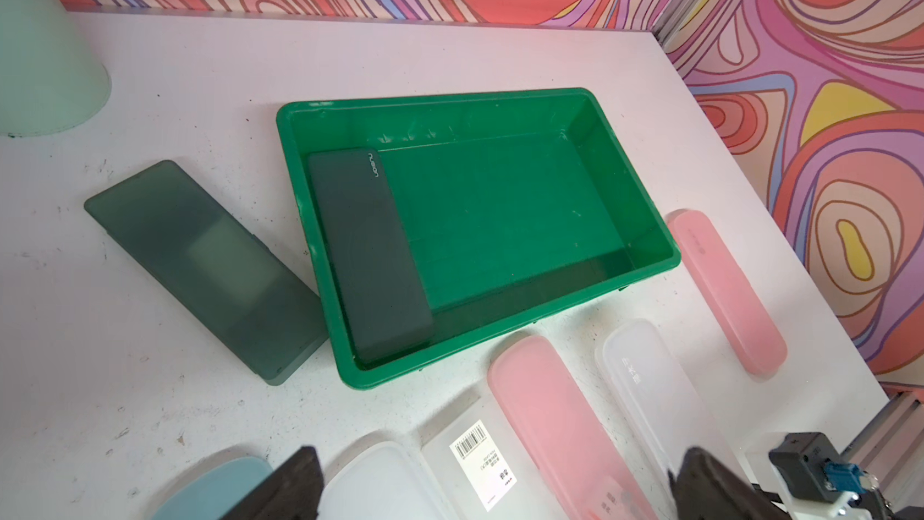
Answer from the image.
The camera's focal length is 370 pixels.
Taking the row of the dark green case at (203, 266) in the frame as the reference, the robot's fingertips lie below it.
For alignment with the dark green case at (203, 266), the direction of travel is left.
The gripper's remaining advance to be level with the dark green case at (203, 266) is 20 cm.
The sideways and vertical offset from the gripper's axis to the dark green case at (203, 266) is 23 cm to the left and 5 cm down.
